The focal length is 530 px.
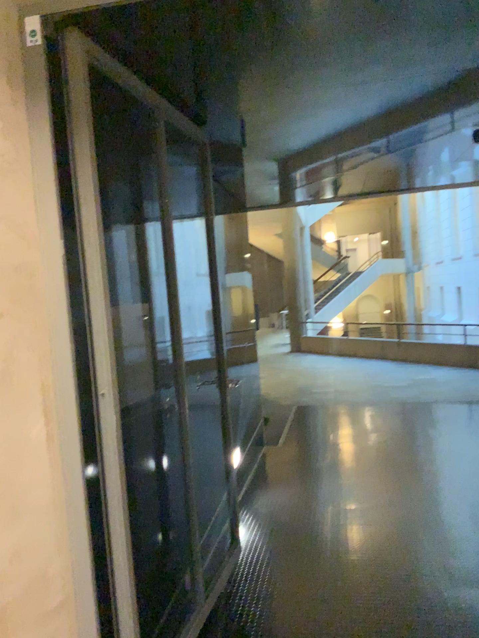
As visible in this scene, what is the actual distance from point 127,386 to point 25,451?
2.56ft

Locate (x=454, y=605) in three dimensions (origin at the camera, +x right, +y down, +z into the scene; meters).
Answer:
(1.05, 1.44, 2.59)

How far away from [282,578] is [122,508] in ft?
5.01

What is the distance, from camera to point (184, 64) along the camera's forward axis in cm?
225

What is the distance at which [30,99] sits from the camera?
1657 millimetres

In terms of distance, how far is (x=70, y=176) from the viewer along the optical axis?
1.77 metres

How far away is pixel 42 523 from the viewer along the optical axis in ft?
5.46

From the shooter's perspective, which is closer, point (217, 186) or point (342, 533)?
point (217, 186)

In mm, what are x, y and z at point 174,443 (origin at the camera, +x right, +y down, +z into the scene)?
(-325, 672, 2705)

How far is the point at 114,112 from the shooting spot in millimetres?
2184

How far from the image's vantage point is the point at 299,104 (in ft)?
8.75

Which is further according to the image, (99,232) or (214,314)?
(214,314)

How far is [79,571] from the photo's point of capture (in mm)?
1755

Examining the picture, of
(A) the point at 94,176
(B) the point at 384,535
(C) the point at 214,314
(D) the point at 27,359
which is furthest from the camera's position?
(B) the point at 384,535

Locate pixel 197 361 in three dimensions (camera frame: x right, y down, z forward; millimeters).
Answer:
(-245, 293, 3145)

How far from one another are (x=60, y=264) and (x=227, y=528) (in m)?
2.36

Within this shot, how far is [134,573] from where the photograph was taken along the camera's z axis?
2492mm

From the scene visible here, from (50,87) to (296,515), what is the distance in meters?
3.26

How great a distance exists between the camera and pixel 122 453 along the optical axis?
193 centimetres

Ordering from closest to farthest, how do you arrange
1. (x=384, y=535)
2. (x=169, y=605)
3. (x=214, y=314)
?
1. (x=169, y=605)
2. (x=214, y=314)
3. (x=384, y=535)

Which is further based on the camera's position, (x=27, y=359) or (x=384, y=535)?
(x=384, y=535)

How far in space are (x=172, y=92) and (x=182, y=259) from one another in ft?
3.04

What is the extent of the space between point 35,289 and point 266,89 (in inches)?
61.2
